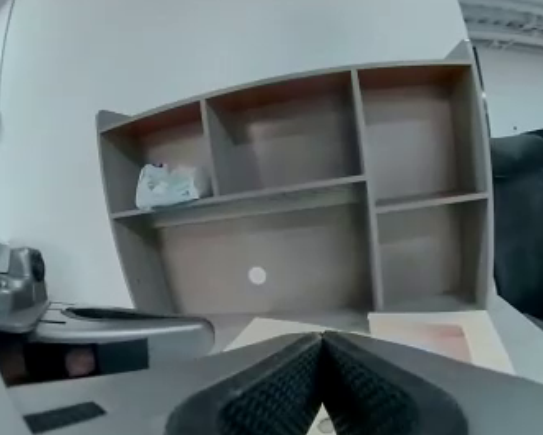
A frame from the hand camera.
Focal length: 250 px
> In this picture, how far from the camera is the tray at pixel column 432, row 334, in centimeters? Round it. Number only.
39
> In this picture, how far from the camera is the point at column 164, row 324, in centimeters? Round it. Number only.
14
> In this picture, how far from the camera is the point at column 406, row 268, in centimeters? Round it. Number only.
57
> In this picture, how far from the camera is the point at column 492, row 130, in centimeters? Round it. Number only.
227
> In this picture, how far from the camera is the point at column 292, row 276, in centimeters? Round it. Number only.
65
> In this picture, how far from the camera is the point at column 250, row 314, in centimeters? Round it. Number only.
69
